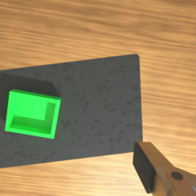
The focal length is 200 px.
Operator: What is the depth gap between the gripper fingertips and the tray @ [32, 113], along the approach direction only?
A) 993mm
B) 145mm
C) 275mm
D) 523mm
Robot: C
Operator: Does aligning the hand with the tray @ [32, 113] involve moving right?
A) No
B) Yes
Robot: A
